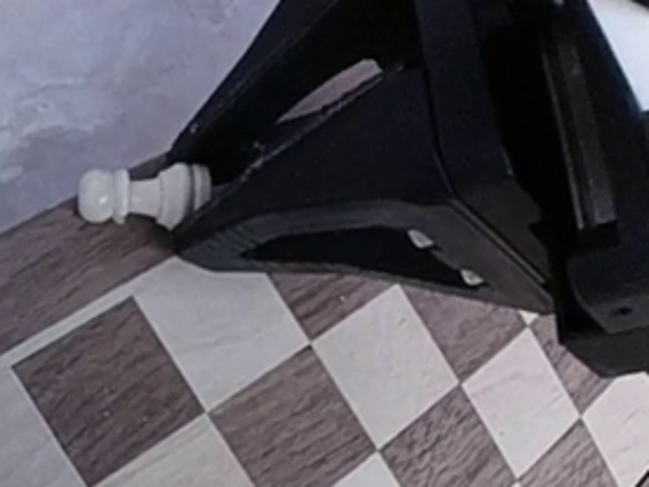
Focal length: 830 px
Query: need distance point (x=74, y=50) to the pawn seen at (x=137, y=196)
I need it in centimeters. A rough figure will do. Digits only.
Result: 7
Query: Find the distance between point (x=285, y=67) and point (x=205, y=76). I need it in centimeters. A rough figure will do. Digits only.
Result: 8
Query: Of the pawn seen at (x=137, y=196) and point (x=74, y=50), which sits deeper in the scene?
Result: point (x=74, y=50)
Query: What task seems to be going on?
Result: A gripper seems to be picking up or placing a small white game piece.
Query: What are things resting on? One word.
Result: Chessboard
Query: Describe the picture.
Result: A black gripper reaches over a brown and white checkered board, with a white pawn lying at the tip of its fingers near the board's edge.
